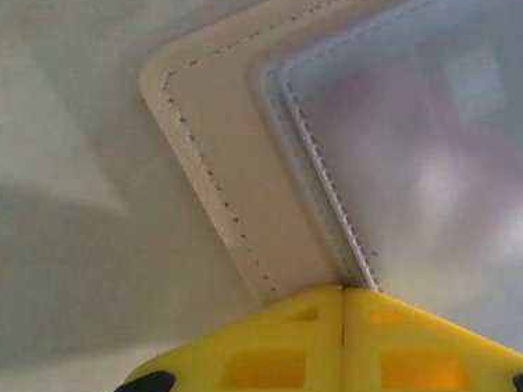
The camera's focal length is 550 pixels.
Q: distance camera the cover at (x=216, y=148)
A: Roughly 3.2 inches
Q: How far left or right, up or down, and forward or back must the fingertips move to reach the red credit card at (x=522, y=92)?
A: 1.2 inches to the right, 1.4 inches up, 0.6 inches forward
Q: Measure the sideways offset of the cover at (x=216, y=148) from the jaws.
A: 0.7 inches to the left
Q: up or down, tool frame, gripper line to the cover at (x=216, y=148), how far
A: 1.3 inches up
